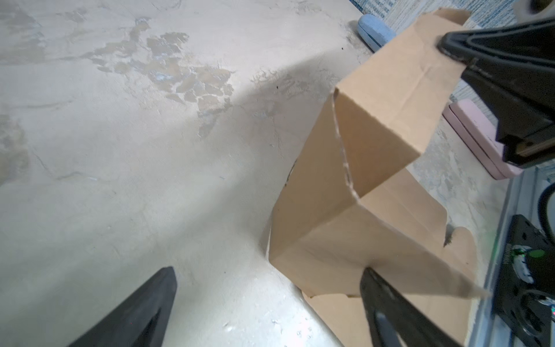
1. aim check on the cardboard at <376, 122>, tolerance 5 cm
No
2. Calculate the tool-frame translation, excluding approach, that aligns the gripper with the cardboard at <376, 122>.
Right by 5.3 cm; up by 6.5 cm
